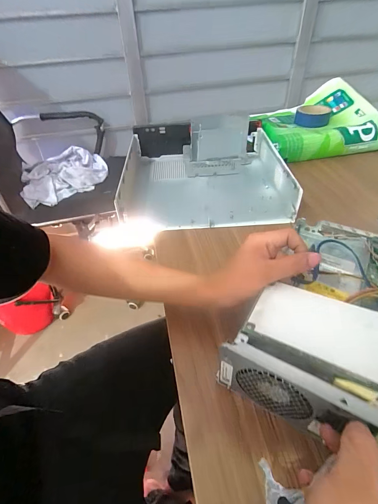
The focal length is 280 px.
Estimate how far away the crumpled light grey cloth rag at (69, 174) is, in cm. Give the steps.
Endpoints: (20, 194), (106, 162)
True size ≈ 35.8 cm
Apparent size = √((106 − 20)² + (194 − 162)²) = 92 px
Depth = focal length × true size ÷ apparent size = 280 × 35.8 ÷ 92 = 109.0 cm
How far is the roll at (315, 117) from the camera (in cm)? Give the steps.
Endpoints: (294, 116), (330, 116)
True size ≈ 9.7 cm
Apparent size = 330 − 294 = 36 px
Depth = focal length × true size ÷ apparent size = 280 × 9.7 ÷ 36 = 75.4 cm
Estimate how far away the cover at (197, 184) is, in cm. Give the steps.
Endpoints: (118, 184), (302, 190)
True size ≈ 41.4 cm
Apparent size = √((302 − 118)² + (190 − 184)²) = 184 px
Depth = focal length × true size ÷ apparent size = 280 × 41.4 ÷ 184 = 63.0 cm
